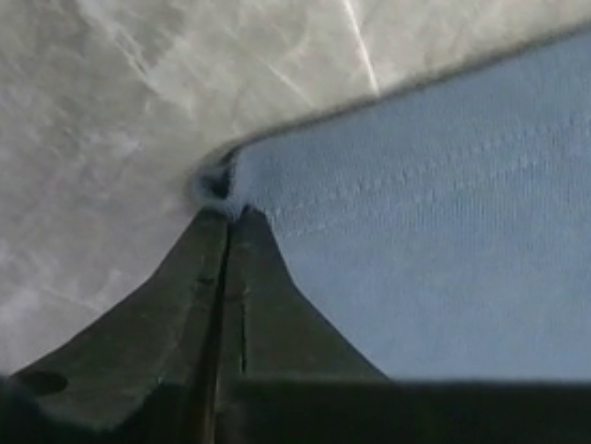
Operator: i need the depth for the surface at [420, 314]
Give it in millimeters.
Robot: Around 173 mm.
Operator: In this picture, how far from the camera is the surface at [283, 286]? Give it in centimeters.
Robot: Its depth is about 10.8 cm.
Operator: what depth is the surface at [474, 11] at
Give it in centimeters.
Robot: 13.3 cm.
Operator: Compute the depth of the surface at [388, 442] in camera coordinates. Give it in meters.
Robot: Its depth is about 0.033 m.
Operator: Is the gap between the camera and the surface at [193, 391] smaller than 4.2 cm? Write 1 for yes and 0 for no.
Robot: 0
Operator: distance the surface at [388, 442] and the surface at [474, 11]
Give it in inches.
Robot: I get 4.4 in.
